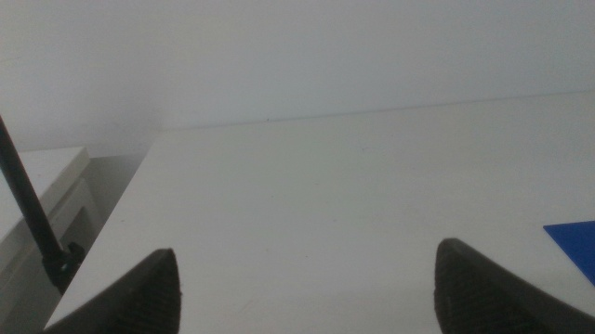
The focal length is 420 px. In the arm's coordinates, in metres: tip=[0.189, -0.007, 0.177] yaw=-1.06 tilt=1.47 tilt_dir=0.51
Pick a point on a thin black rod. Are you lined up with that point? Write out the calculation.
Thin black rod: pixel (33, 209)
Where the gripper would land if lowered vertically: below the image
Gap right in the image: about -0.275 m
Gap up in the image: about 0.266 m
Image right, in the arm's axes = (cos(yaw), sin(yaw)) = (cos(-1.06), sin(-1.06)) = (0.489, -0.872)
Image up, in the arm's axes = (-sin(yaw), cos(yaw)) = (0.872, 0.489)
Move = gap right * image right + gap up * image up = -0.275 * (0.489, -0.872) + 0.266 * (0.872, 0.489) = (0.097, 0.370) m
Target = tip + move = (0.189, -0.007) + (0.097, 0.370) = (0.286, 0.363) m
Distance to move = sqrt(0.097^2 + 0.370^2) = 0.383 m
Lined up (within 0.02 m)? 0.383 >= 0.02, so no
